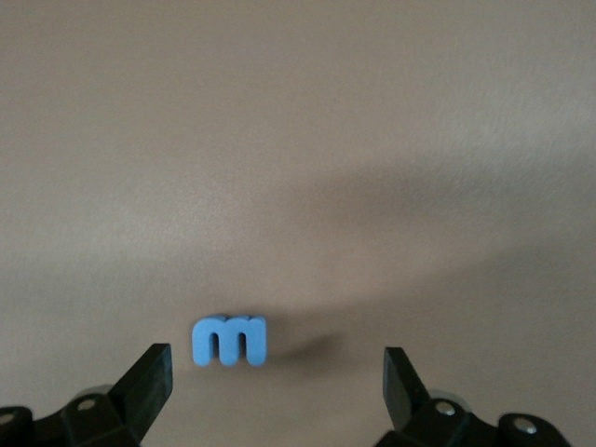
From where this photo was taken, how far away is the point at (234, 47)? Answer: roughly 18.4 centimeters
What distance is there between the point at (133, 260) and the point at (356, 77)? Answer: roughly 14.9 centimeters
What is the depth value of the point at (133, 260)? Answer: roughly 19.0 centimeters
